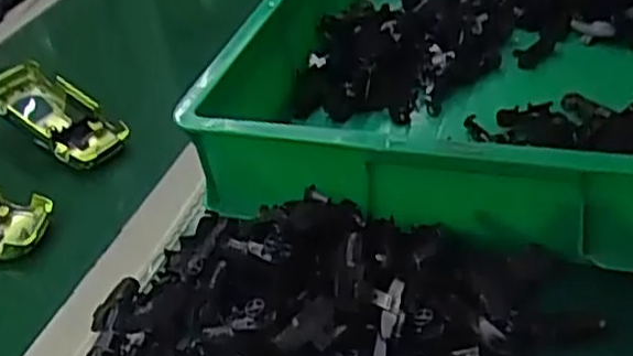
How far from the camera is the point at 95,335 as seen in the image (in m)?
0.424

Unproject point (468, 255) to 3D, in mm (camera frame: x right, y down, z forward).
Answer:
(85, 43, 425)

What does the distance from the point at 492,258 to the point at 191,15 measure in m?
0.697

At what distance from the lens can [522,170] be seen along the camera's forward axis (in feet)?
1.298

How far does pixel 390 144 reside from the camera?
1.351 feet

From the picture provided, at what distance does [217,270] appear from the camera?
42.9 cm

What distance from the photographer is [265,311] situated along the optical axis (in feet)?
1.252

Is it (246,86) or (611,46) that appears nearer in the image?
(246,86)

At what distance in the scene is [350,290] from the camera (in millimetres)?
397

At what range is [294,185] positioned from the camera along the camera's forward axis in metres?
0.469

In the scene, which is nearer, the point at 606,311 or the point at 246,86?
the point at 606,311

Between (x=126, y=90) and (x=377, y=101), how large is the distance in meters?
0.685

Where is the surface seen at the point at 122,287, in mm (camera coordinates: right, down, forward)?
(-115, 64, 446)

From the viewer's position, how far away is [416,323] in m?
0.382

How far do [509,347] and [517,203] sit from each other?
0.080m

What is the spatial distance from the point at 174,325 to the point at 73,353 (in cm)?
6.0

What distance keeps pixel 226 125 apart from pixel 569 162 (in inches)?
7.49

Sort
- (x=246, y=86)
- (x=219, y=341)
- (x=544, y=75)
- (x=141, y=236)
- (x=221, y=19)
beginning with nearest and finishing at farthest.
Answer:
(x=219, y=341) → (x=141, y=236) → (x=246, y=86) → (x=544, y=75) → (x=221, y=19)

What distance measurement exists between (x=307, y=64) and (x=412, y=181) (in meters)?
0.215

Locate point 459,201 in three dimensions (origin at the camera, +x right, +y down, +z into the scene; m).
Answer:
(0.080, 0.013, 0.428)

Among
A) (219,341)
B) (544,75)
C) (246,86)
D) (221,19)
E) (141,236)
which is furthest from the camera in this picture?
(221,19)

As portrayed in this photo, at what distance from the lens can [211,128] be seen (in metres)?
0.444

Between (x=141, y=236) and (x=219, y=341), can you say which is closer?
(x=219, y=341)
